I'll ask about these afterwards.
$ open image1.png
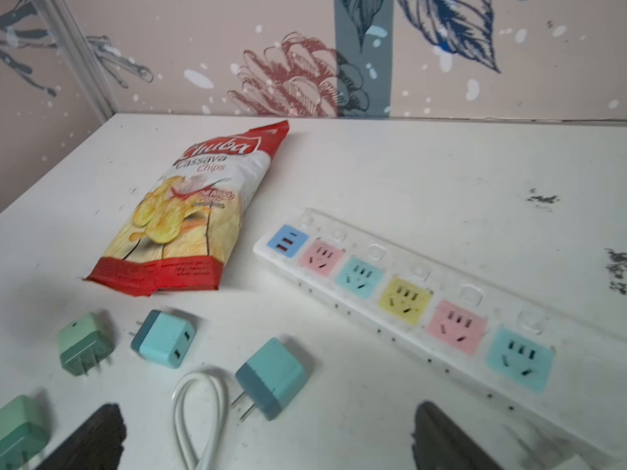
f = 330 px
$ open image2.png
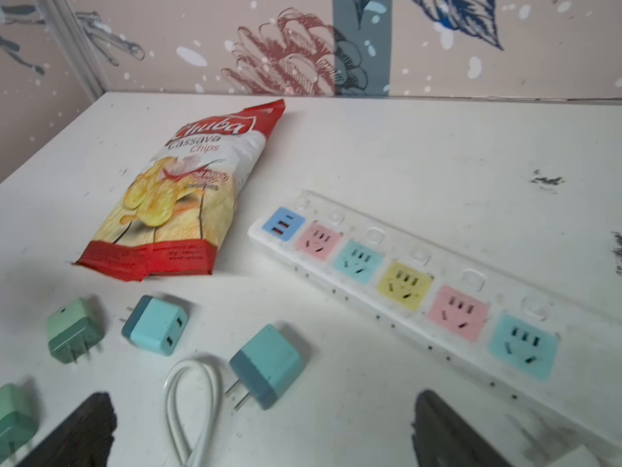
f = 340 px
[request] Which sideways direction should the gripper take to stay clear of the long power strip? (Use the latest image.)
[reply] left
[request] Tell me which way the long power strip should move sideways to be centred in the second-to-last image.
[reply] left
